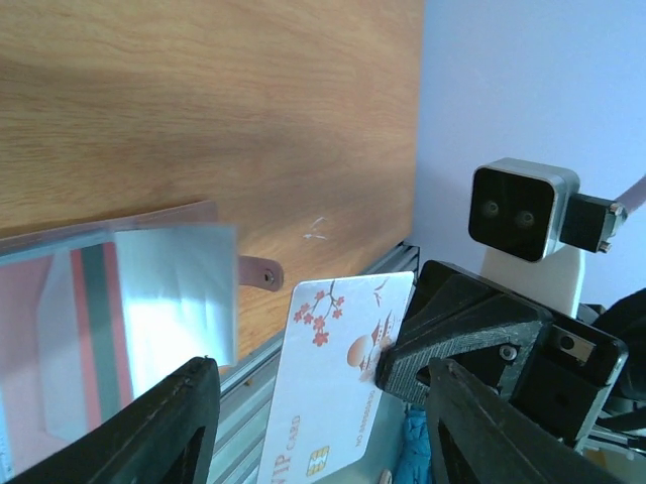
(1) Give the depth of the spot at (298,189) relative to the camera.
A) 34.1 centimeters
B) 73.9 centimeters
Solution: A
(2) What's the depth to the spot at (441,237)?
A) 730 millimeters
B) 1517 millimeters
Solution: A
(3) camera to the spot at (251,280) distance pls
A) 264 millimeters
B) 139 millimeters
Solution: A
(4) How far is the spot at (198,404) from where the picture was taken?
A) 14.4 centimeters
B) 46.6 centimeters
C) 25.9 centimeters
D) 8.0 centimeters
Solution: D
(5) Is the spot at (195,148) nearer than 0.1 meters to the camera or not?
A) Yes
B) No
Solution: B
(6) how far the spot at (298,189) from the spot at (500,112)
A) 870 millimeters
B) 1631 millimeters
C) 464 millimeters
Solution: C
